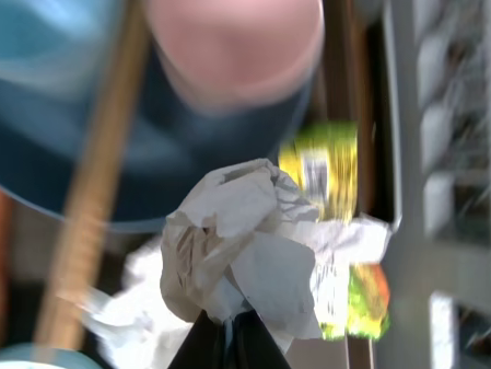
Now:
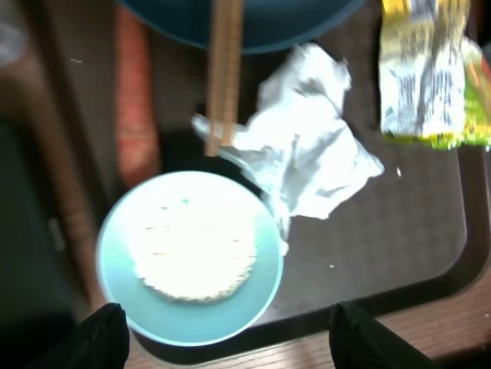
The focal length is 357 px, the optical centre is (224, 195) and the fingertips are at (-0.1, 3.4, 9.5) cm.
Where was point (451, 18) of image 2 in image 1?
[339, 210]
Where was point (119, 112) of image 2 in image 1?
out of view
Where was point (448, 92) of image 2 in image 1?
[333, 283]
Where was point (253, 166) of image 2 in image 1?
[114, 343]
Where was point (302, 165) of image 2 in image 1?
[172, 345]
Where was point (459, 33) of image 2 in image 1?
[346, 223]
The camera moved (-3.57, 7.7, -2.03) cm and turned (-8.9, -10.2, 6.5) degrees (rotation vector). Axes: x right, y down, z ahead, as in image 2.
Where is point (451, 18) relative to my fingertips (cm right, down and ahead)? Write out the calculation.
Match in image 1: (339, 210)
Lens distortion: small
With the camera's turn undone = (339, 210) rotated by (8.9, 10.2, -6.5) degrees = (413, 135)
Parallax in y = 135 - 18 = 117 px
Pixels from centre = 135 - 195 = -60 px
Depth = (focal length * move down - pixels from centre * move ahead) / parallax = (357 * 7.7 - (-60) * (-2.03)) / 117 = (2748.9 - 121.8) / 117 = 2627.1 / 117 = 22.5 cm
Right of the camera ~ 14.5 cm
Down from the camera ~ -11.4 cm
From the fingertips = (right, down, depth) - fingertips = (14.5, -11.4, 22.5) - (-0.1, 3.4, 9.5) = (14.6, -14.8, 13.0) cm
Would closing now pinch that exact spot? no
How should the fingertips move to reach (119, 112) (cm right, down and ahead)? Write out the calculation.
Match in image 1: out of view, so can't triangulate
Depth by eye ~ 23.7 cm
Right of the camera = (x - centre x) * depth / focal length = (119 - 224) * 23.7 / 357 = -7.0 cm
Down from the camera = (y - centre y) * depth / focal length = (112 - 195) * 23.7 / 357 = -5.5 cm
From the fingertips = (right, down, depth) - fingertips = (-7.0, -5.5, 23.7) - (-0.1, 3.4, 9.5) = (-6.9, -8.9, 14.2) cm
Would closing now pinch that exact spot? no
